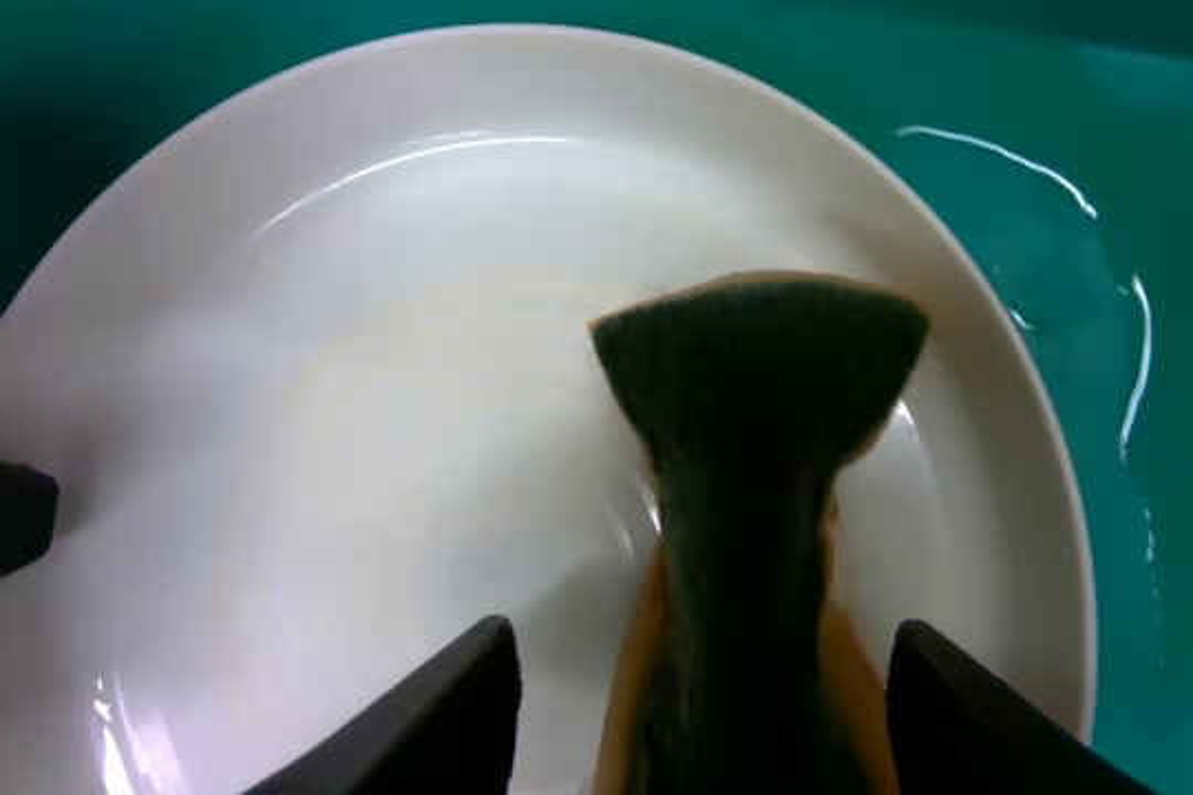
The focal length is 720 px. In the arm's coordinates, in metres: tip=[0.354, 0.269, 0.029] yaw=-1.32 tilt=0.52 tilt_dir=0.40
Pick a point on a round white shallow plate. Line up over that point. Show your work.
Round white shallow plate: at (305, 400)
Where the gripper would land: (715, 607)
Gap right in the image ≈ -0.079 m
Gap up in the image ≈ 0.037 m
Image right, in the arm's axes = (cos(yaw), sin(yaw)) = (cos(-1.32), sin(-1.32)) = (0.248, -0.969)
Image up, in the arm's axes = (-sin(yaw), cos(yaw)) = (0.969, 0.248)
Move = gap right × image right + gap up × image up = -0.079 × (0.248, -0.969) + 0.037 × (0.969, 0.248) = (0.016, 0.086) m
Target = tip + move = (0.354, 0.269) + (0.016, 0.086) = (0.370, 0.355) m
Distance to move = √(0.016² + 0.086²) = 0.087 m
Lined up before moving (within 0.02 m)? 0.087 ≥ 0.02, so no
